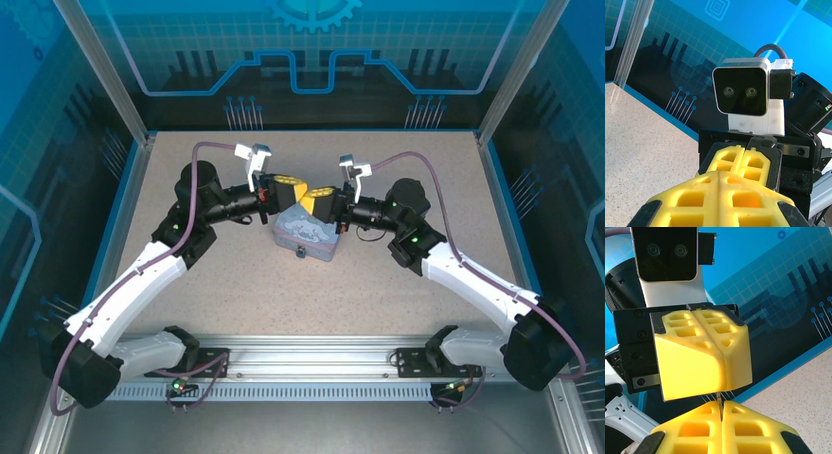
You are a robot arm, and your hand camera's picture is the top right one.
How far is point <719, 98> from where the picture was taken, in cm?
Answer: 15.7 cm
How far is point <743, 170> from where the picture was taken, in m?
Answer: 0.118 m
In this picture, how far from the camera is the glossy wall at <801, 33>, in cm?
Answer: 61.6 cm
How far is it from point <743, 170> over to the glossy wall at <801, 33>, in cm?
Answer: 64.1 cm
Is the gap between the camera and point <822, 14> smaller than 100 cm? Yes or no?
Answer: yes
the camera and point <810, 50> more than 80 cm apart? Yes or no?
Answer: no
